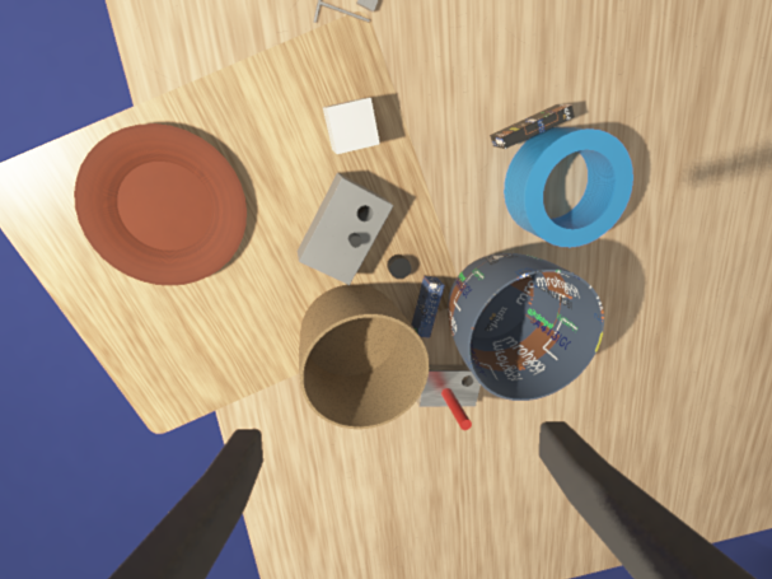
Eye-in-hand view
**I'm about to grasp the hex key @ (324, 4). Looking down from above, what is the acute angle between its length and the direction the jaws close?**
About 18 deg.

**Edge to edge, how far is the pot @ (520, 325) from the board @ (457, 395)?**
About 3 centimeters.

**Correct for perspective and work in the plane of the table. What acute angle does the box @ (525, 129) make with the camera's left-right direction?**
About 22 deg.

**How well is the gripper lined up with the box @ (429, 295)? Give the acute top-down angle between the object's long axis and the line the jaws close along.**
About 77 deg.

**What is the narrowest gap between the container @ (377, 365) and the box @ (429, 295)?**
About 1 centimeter.

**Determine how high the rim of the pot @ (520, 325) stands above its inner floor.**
About 10 centimeters.

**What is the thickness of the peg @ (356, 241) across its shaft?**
About 1 centimeter.

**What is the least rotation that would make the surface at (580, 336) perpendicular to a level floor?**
About 3 deg.

